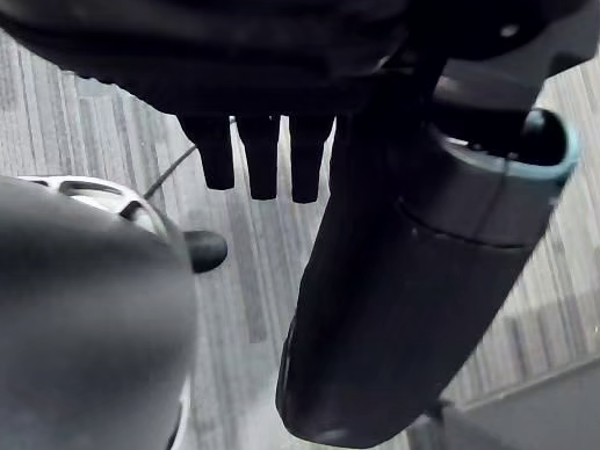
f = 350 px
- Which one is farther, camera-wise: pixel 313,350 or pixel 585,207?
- Pixel 585,207.
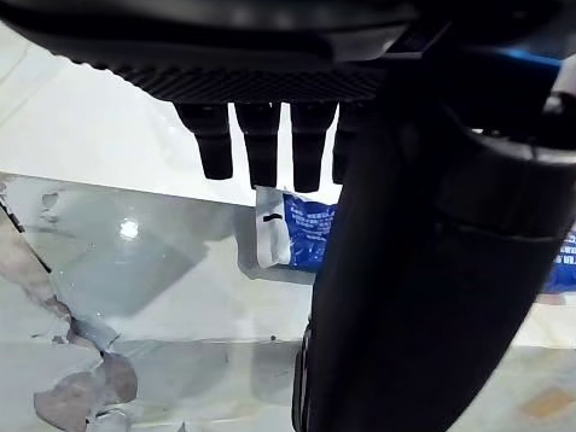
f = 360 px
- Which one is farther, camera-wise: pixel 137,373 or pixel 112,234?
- Pixel 112,234.
